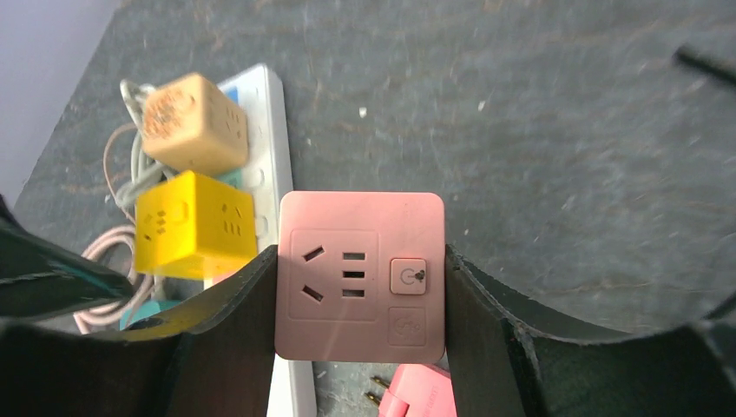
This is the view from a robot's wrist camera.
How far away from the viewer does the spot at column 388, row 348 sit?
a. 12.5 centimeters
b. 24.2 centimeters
a. 12.5 centimeters
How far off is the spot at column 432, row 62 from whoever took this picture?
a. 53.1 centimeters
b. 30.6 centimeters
b. 30.6 centimeters
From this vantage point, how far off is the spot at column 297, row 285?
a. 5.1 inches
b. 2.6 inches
a. 5.1 inches
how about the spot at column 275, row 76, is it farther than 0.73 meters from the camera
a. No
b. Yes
a. No
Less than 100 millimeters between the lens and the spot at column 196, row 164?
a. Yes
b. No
b. No
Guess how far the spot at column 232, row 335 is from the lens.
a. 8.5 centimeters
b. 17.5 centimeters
a. 8.5 centimeters
